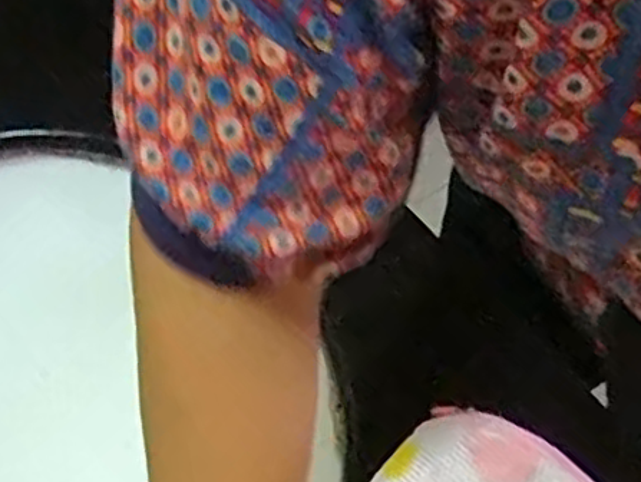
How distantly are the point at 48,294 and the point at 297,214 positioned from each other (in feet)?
1.517

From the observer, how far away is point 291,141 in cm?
30.7

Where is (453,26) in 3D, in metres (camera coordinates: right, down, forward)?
(0.041, -0.066, 0.287)

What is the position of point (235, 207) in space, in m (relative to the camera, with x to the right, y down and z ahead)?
(-0.032, -0.012, 0.331)

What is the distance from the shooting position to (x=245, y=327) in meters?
0.373

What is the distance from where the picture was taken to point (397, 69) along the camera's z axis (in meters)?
0.312

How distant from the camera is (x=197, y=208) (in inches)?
12.77

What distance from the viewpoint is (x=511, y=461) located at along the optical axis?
494mm

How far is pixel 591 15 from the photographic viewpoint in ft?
0.857

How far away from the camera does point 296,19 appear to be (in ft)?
0.908

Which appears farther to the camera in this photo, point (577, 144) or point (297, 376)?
point (297, 376)

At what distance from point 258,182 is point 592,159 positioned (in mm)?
115

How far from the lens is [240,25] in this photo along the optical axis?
0.288 m

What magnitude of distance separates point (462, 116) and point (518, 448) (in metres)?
0.238

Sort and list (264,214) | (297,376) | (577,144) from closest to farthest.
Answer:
(577,144), (264,214), (297,376)

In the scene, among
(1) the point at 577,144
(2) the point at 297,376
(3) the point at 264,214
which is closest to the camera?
(1) the point at 577,144

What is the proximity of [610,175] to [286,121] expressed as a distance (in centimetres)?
10.9

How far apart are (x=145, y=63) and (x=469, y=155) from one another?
12.7 cm

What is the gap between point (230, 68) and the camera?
0.300 m

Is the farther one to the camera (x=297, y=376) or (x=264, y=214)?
(x=297, y=376)

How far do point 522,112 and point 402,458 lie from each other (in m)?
0.268

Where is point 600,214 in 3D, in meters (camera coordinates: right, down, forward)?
(0.097, -0.008, 0.314)
